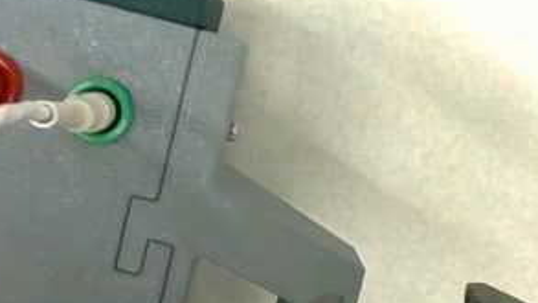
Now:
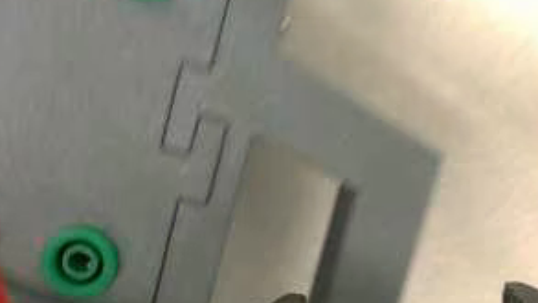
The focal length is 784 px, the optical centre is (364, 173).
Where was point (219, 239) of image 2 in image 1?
out of view
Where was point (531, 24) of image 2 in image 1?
[464, 119]
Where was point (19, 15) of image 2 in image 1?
out of view
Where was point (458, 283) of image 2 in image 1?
out of view
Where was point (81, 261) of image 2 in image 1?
out of view
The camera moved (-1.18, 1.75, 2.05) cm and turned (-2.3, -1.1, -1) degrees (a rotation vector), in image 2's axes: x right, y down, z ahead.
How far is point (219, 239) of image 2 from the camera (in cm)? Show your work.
Same point in image 1: out of view, so can't triangulate
Depth by eye ≈ 14.9 cm
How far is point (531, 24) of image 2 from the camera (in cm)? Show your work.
Same point in image 1: (464, 119)
Lens distortion: small
With the camera's turn undone = (464, 119) rotated by (2.3, 1.1, 1) degrees = (481, 89)
Shift in y = 89 - 24 = 65 px
Pixels from centre = 89 - 173 = -84 px
Depth = (focal length * move down - pixels from centre * move ahead) / shift = (784 * 1.75 - (-84) * 2.05) / 65 = (1372 - (-172.2)) / 65 = 1544.2 / 65 = 23.8 cm
